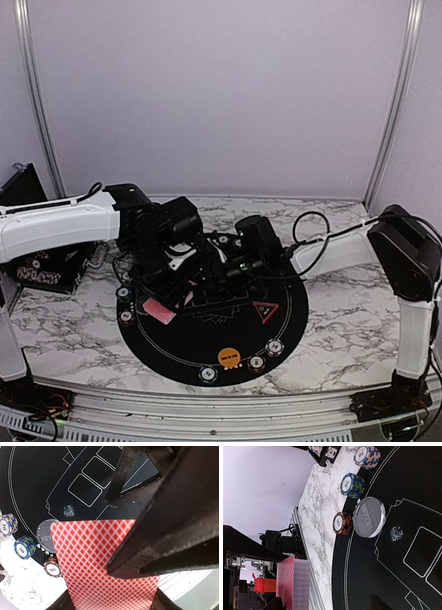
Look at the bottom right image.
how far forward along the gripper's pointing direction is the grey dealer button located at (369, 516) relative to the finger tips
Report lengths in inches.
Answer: approximately 4.6 inches
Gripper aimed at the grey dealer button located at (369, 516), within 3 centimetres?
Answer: no
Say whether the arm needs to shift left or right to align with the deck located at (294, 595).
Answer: left
